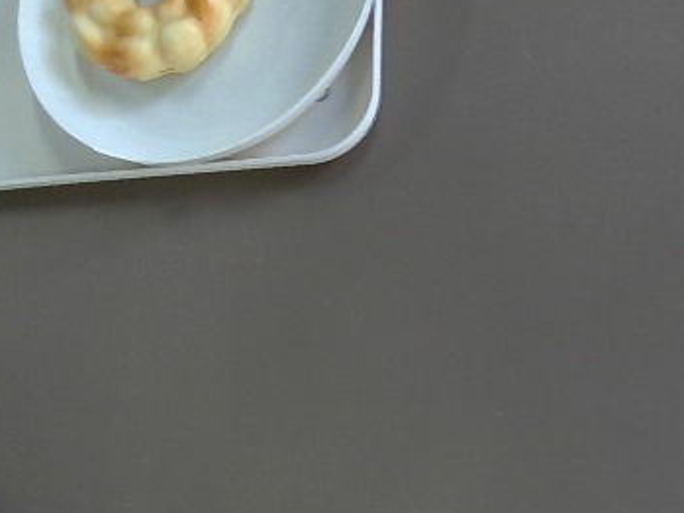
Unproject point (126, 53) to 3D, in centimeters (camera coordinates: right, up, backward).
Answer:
(-10.6, 10.0, -47.1)

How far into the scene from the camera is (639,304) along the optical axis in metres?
0.376

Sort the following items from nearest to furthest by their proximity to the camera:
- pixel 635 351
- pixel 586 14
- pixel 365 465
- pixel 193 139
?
pixel 635 351 < pixel 365 465 < pixel 586 14 < pixel 193 139

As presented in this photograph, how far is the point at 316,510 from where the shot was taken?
1.309 ft

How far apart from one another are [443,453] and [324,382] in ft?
0.215

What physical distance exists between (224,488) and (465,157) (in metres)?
0.190

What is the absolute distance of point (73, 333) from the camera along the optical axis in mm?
469

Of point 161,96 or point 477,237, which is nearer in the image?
point 477,237

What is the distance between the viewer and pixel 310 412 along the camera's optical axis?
0.413 metres

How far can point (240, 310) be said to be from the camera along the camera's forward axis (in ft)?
1.447

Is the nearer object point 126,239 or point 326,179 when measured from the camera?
point 326,179

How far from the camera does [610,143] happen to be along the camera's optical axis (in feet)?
1.317

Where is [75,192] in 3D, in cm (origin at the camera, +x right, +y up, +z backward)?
(-14.0, 3.3, -49.5)

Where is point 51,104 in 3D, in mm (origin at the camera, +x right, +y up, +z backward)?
(-147, 76, -483)

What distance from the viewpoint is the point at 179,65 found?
1.539 ft

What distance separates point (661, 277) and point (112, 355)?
0.870 ft

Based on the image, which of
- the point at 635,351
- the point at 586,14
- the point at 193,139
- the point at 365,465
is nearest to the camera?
the point at 635,351

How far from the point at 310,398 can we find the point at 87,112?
19.7 cm

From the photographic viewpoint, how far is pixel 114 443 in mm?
443

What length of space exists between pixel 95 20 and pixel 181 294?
0.148m

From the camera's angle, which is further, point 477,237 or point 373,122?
point 373,122

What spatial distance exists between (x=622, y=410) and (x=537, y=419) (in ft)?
0.116

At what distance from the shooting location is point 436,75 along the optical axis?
441 millimetres
